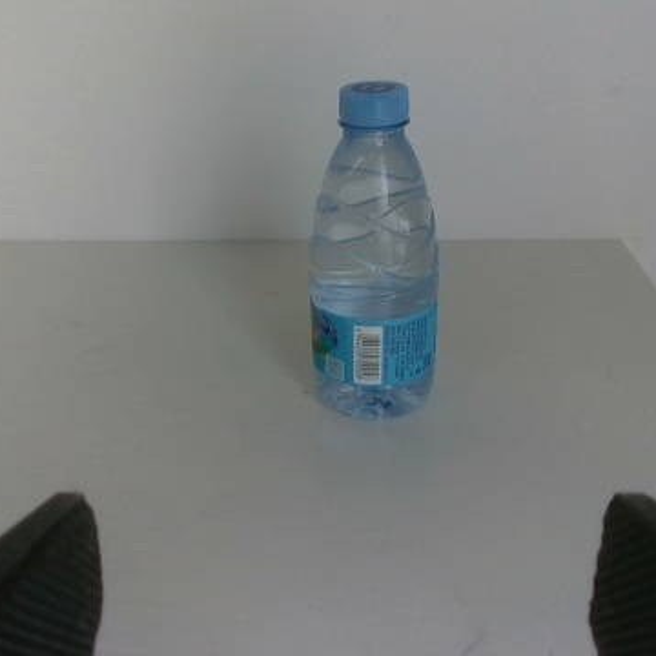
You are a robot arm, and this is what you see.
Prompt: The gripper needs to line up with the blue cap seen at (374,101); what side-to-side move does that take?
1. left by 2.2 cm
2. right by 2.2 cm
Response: 2

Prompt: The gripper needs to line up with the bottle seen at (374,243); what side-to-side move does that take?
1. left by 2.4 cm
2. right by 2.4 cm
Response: 2

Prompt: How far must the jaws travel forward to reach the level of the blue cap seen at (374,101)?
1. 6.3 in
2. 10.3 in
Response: 2

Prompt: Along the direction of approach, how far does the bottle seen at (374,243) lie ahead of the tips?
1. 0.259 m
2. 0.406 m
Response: 1

